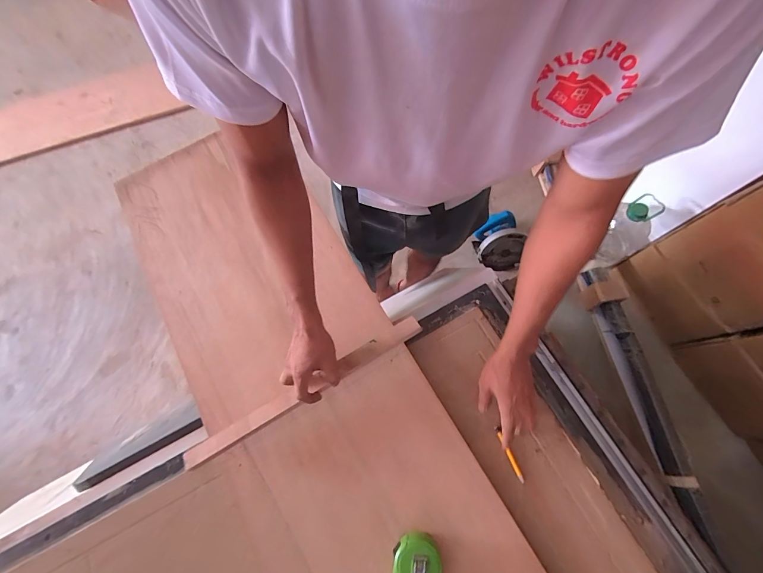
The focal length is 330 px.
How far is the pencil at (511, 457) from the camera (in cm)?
58.4
